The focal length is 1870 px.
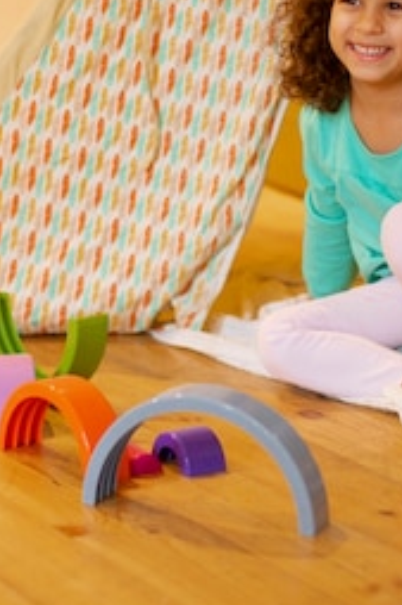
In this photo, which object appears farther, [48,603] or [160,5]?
[160,5]

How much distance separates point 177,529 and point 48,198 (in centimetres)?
85

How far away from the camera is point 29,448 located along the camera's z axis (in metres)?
2.29

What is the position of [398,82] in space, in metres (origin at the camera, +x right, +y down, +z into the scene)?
(0.27, -0.30, 2.49)

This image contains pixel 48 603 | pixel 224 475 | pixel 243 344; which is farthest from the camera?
pixel 243 344

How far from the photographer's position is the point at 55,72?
272cm

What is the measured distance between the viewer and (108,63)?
272cm

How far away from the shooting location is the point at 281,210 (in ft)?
11.8

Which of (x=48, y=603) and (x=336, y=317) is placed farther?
(x=336, y=317)

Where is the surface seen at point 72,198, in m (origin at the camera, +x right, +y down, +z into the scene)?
(-0.19, -0.15, 2.75)

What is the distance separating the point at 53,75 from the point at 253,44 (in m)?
0.30

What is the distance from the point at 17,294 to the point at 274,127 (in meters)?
0.45

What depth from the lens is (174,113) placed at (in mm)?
2737

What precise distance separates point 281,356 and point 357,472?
1.13ft

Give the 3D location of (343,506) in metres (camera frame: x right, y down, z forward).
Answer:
(0.16, 0.23, 2.10)

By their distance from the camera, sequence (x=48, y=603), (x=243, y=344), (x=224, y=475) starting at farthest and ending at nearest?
1. (x=243, y=344)
2. (x=224, y=475)
3. (x=48, y=603)

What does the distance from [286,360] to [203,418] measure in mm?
158

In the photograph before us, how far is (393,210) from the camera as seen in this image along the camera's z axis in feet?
7.97

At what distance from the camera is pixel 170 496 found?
6.99ft

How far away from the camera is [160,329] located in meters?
2.77

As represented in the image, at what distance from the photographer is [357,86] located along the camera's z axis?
2532 mm

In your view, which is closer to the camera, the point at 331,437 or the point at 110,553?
the point at 110,553

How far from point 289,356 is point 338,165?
27 cm
